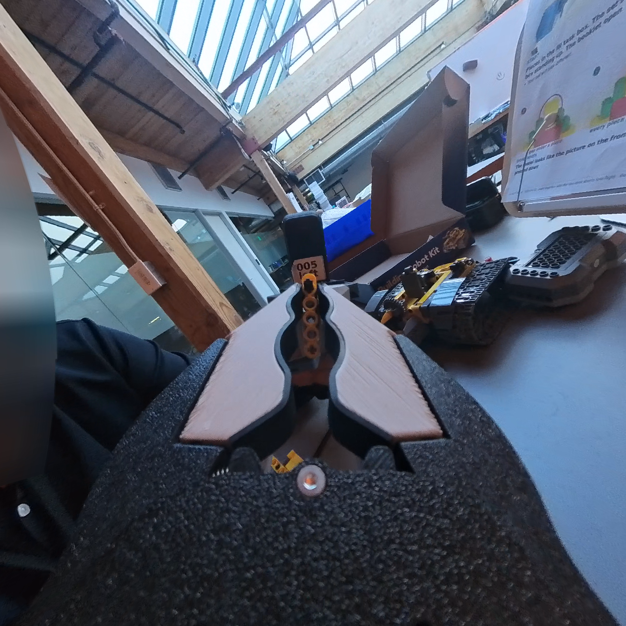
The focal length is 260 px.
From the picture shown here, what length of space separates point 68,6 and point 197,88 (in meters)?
1.373

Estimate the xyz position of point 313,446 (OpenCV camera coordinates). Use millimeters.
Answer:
(1, 146, 287)

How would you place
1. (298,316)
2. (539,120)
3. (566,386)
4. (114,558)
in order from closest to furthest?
(114,558) → (298,316) → (566,386) → (539,120)

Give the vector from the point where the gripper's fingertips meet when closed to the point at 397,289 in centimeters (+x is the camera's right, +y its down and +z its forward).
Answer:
(12.8, -2.1, 24.1)

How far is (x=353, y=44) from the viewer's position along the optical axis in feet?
14.372

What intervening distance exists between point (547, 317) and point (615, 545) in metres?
0.187

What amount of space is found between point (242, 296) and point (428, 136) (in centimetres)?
468.3

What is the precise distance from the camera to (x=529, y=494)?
53mm

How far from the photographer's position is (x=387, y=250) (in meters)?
0.792

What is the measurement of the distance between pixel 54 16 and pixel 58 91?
7.339 feet

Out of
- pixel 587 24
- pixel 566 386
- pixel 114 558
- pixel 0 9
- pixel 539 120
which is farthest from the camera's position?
pixel 0 9

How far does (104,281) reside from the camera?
3.175 m

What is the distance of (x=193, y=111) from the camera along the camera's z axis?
12.929ft

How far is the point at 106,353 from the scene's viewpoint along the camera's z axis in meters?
0.376

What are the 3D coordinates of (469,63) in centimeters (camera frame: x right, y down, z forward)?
(137.7, -219.2, 230.4)

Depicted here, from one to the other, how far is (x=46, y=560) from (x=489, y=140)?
4.097 meters

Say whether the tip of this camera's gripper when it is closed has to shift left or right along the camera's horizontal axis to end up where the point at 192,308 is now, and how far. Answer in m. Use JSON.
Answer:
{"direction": "left", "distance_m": 0.482}

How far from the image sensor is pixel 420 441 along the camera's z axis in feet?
0.207

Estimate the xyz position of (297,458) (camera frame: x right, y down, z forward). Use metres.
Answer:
(-0.015, 0.140, 0.253)

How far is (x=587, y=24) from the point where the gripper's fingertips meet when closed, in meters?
0.365

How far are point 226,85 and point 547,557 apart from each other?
20.754 feet

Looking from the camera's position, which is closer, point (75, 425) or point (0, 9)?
point (75, 425)

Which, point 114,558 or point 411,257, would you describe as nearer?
point 114,558

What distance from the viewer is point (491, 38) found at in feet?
7.353

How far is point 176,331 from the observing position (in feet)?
11.784

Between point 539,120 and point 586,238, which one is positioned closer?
point 586,238

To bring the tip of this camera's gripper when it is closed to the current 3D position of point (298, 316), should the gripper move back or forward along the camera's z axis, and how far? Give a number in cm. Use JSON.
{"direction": "back", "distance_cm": 2.4}
